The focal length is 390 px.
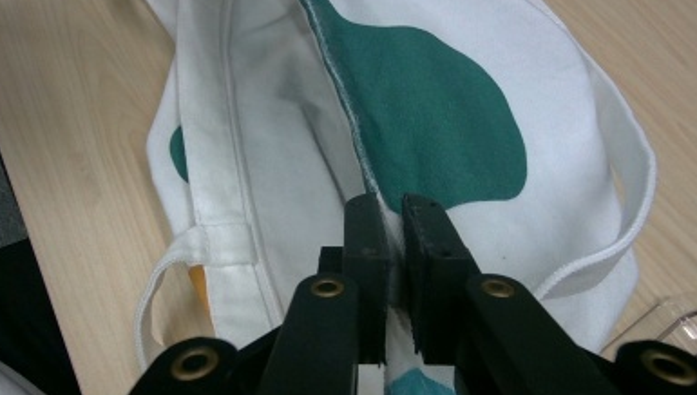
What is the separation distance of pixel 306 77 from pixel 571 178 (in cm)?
16.6

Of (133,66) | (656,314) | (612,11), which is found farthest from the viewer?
(612,11)

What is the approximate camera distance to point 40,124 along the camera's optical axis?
248 millimetres

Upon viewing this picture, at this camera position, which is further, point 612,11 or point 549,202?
point 612,11

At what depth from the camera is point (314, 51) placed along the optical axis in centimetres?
26.4

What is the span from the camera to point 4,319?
258 millimetres

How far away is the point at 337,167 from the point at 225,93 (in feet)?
0.28

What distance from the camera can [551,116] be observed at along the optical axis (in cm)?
19.4

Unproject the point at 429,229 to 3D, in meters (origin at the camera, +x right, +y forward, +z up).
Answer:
(0.018, 0.088, -0.007)

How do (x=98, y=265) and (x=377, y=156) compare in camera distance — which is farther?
(x=98, y=265)

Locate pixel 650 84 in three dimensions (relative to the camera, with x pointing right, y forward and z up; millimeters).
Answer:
(246, 314, 92)

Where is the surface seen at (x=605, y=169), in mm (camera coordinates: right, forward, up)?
(124, 187, 14)

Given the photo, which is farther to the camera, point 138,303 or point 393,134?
point 138,303

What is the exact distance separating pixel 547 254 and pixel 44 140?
0.29 meters

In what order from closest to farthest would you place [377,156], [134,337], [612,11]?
1. [377,156]
2. [134,337]
3. [612,11]

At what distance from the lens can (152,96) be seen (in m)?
0.26

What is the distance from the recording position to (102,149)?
0.24 m

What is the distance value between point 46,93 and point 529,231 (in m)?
0.30

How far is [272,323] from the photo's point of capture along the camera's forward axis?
19.3 cm

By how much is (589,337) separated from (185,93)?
0.24 meters

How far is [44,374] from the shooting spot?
250mm

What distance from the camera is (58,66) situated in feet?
0.87

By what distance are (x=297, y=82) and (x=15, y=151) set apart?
0.17 m
